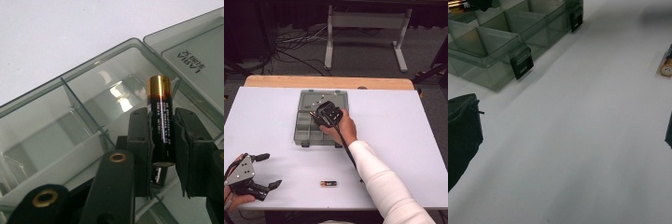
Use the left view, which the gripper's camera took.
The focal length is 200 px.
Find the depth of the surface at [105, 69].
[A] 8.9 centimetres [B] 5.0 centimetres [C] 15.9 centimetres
C
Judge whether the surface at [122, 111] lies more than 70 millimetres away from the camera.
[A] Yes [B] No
A
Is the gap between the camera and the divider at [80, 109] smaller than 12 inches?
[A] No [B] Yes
B
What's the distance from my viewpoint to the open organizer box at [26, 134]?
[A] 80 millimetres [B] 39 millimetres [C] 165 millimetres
C
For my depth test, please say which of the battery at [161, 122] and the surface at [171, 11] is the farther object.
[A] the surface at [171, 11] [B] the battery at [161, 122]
A
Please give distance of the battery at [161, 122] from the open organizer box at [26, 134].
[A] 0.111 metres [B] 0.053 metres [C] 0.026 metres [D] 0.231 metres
A
